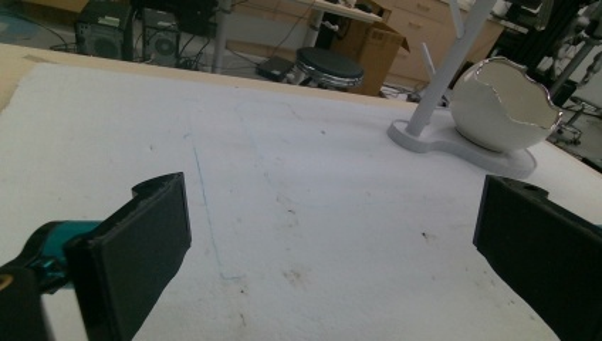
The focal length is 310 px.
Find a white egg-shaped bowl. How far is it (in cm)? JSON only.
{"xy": [507, 115], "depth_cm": 37.8}
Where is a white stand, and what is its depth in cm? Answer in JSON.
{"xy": [514, 165], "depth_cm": 42.2}
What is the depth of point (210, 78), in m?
0.415
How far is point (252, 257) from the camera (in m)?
0.192
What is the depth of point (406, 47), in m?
2.722
